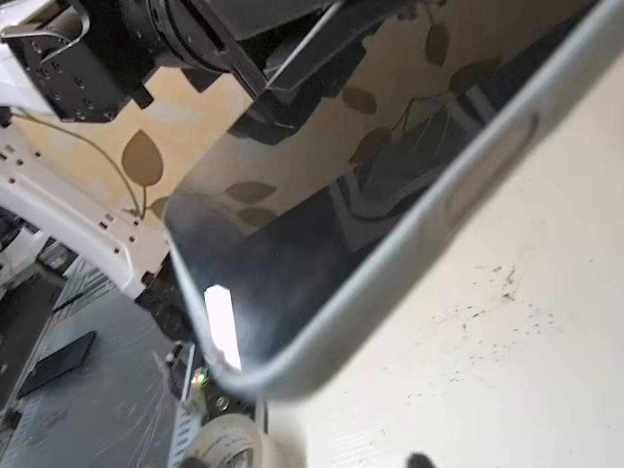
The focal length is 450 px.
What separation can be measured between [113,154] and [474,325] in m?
0.623

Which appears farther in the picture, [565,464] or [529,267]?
[529,267]

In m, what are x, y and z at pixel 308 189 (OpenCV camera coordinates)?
(-0.001, -0.009, 0.094)

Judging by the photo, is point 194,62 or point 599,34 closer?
point 599,34

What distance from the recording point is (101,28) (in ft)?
0.820

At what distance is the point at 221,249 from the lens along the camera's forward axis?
0.101 meters

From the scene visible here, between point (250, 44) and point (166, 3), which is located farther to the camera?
point (166, 3)

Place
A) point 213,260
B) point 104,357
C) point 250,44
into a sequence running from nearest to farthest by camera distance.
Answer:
point 213,260 < point 250,44 < point 104,357

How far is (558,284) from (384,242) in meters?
0.373

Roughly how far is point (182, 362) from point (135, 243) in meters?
0.189

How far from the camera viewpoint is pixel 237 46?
7.15 inches

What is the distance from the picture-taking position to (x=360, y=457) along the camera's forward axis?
1.260 ft

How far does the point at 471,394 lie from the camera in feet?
1.201

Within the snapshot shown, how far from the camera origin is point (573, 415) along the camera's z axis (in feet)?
1.044

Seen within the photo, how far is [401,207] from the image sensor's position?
0.236ft

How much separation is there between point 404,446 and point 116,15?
352 mm

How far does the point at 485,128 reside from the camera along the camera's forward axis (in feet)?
0.234

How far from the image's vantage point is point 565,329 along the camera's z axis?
1.173ft

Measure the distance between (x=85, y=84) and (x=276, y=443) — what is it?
0.338m

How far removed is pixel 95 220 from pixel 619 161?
1.662 feet

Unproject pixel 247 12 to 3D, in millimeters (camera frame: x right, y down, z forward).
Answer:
(-23, -74, 160)

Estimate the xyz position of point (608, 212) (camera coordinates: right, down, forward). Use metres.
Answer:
(0.260, -0.018, 0.402)

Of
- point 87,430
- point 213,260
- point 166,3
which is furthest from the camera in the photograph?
point 87,430
